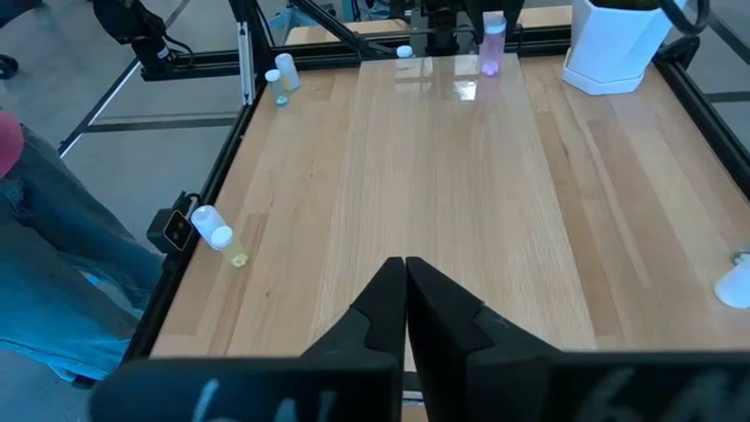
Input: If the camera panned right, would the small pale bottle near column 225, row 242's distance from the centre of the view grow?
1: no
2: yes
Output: 2
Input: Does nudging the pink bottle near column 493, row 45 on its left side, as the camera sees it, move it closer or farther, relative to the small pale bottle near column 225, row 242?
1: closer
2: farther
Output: 2
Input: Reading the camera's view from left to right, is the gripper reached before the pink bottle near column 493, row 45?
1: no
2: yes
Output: 2
